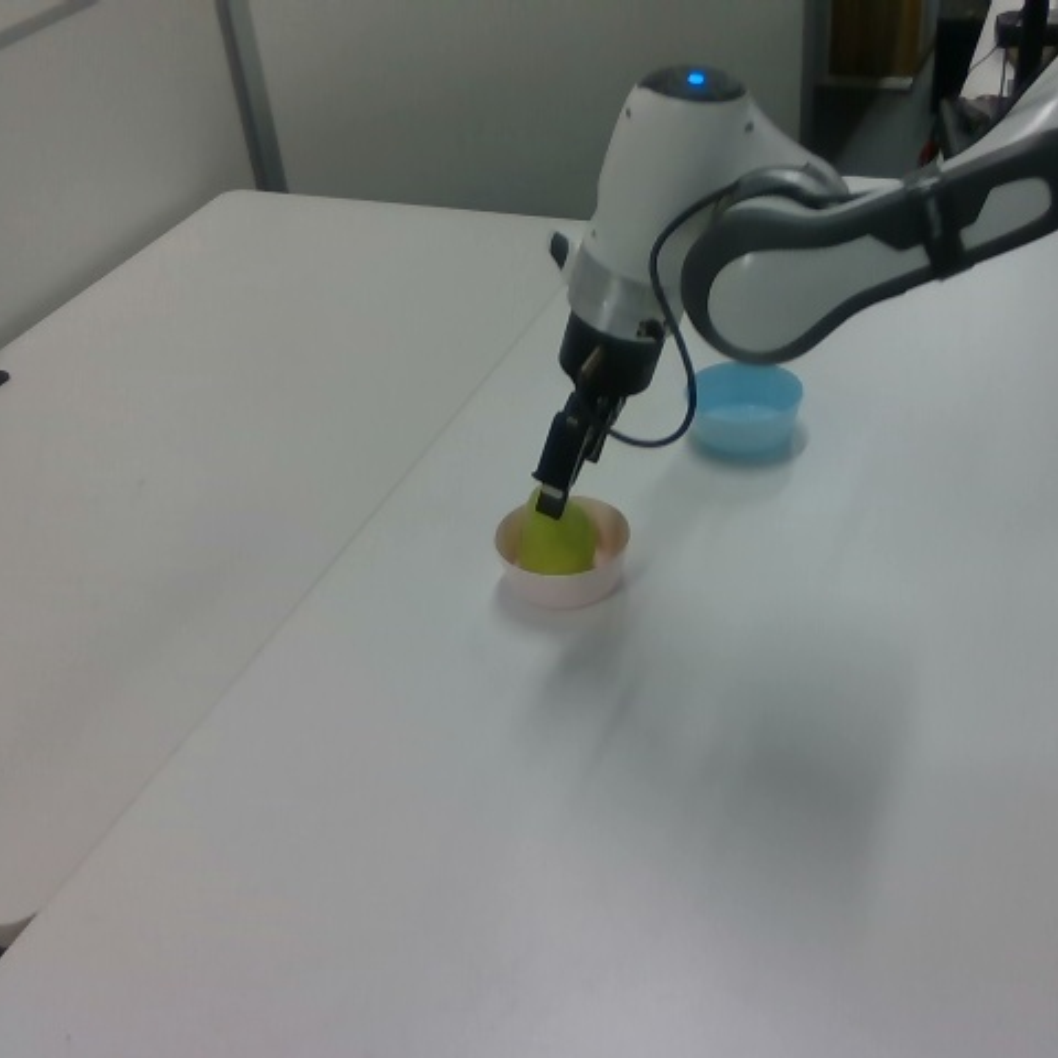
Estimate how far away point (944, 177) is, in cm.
79.2
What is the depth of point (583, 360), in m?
0.990
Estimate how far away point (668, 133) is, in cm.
87.0
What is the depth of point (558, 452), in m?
0.999
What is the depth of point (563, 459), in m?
1.001
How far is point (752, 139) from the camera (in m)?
0.884
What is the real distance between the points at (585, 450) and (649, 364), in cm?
8.4
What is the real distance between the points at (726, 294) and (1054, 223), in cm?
19.7
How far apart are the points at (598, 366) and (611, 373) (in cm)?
1.1
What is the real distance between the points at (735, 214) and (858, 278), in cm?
8.9
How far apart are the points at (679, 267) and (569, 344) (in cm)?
10.8
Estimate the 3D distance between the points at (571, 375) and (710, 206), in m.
0.169
